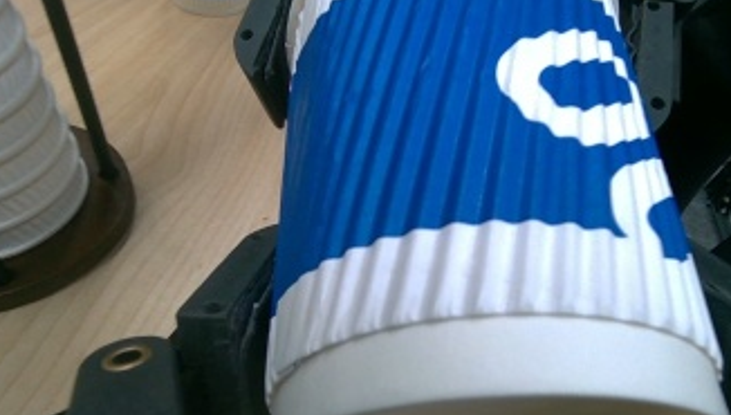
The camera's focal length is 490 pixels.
Question: Find any cup. Give the pixel, then the depth in inches. Not visible? Then just say NOT_FOUND.
Answer: (460, 182), 2.1 inches

Question: Given pixel (209, 205) and pixel (12, 182), return the one closer to the camera. Use a full sentence.
Answer: Of pixel (209, 205) and pixel (12, 182), the shallower in depth is pixel (12, 182).

